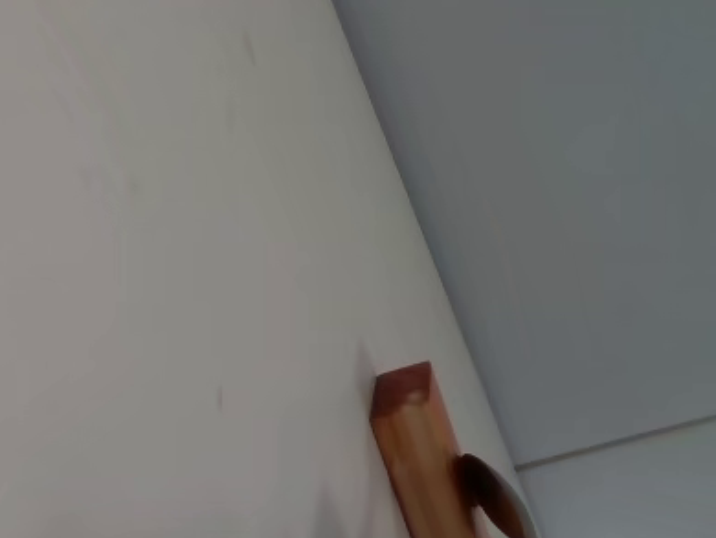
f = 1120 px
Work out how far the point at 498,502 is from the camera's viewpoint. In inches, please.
Roughly 11.0 inches.
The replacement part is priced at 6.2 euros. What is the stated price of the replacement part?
The replacement part is priced at 6.2 euros.
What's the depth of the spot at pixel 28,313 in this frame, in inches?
Roughly 4.7 inches.
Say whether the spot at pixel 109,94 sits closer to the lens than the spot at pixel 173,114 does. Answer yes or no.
Yes.
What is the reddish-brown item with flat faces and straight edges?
It appears to be an elongated rectangular block, possibly made of wood.
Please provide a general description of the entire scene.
The view is dominated by a plain, pale surface on the left and a smooth grey area on the right, divided by a diagonal edge. Near the bottom, a reddish-brown block-like object is visible beside a dark, rounded, shiny item that is partly cut off by the frame.
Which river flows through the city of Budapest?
The Danube flows through Budapest.
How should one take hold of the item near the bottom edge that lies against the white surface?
It should be grasped gently by its long, flat sides and lifted clear of the surface.
